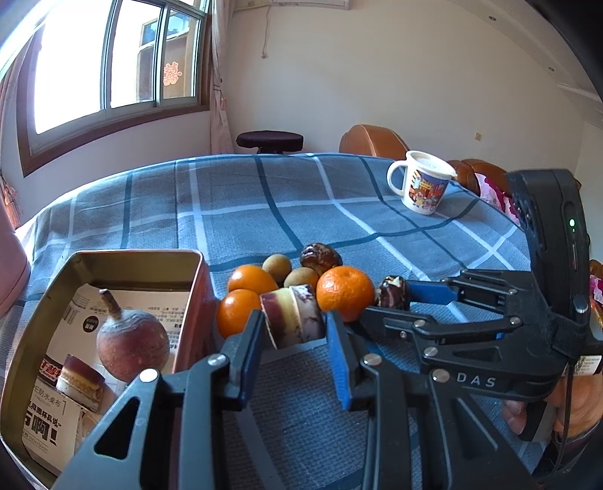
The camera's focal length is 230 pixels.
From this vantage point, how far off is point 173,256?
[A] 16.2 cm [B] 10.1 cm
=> A
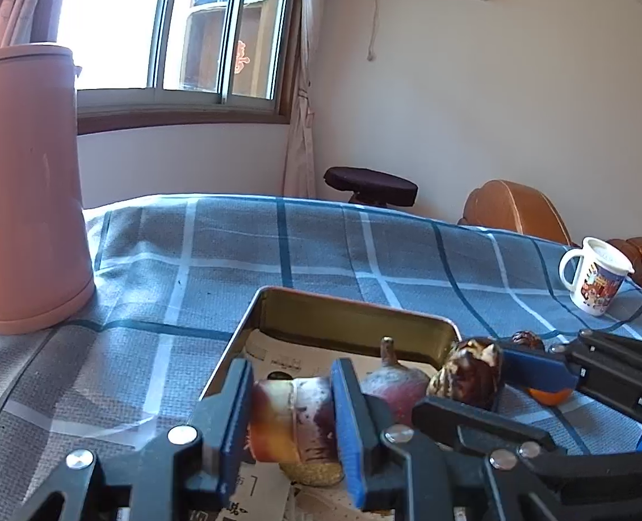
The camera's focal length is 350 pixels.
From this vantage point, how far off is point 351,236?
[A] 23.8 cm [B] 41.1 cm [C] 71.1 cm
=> B
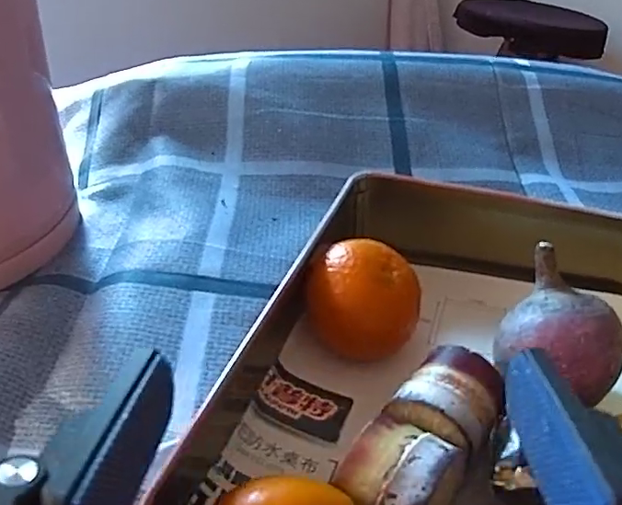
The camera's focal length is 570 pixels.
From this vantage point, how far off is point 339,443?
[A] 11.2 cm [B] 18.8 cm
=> B
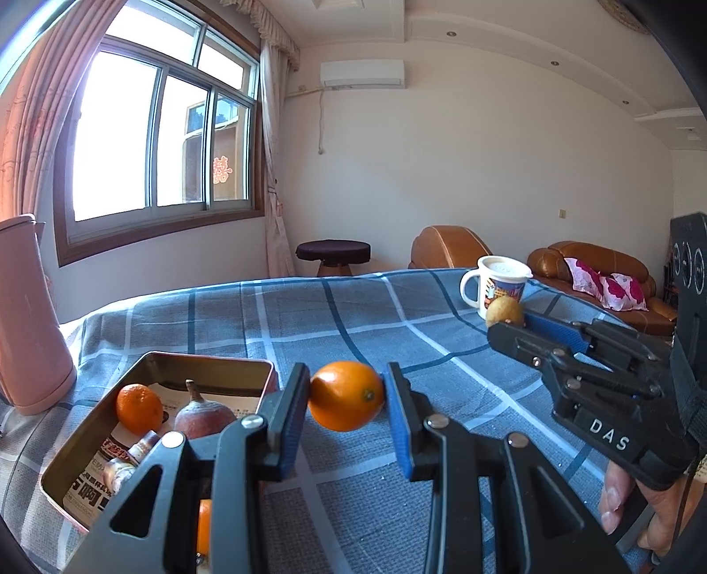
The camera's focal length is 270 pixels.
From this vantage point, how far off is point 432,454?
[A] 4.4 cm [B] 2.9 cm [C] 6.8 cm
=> C
